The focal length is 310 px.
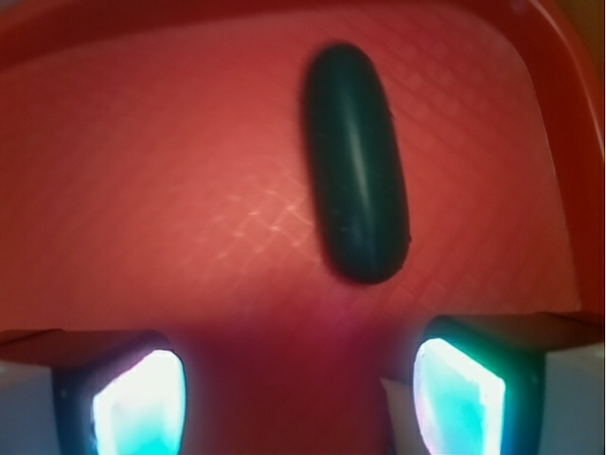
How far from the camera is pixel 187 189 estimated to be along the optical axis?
0.108 meters

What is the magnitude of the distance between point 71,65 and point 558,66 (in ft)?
0.605

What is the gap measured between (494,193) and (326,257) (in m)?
0.066

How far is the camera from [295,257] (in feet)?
0.347

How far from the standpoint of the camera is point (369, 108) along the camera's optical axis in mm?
98

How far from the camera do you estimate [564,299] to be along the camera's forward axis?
0.106m

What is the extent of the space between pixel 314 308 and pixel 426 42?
0.354ft

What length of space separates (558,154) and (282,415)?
0.137m

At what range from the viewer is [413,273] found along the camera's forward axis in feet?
0.346

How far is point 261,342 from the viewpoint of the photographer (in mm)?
103

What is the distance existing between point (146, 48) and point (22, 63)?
0.052 metres

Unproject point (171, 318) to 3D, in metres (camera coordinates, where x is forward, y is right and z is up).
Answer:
(0.103, -0.039, -0.029)

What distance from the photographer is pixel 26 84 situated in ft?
0.360

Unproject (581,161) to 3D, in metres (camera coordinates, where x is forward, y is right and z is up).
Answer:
(0.103, 0.107, 0.026)

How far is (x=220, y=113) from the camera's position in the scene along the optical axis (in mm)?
110

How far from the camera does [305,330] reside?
10.3cm

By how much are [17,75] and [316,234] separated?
0.433 feet

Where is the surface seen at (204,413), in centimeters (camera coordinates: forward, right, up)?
(10.0, -2.7, -6.0)
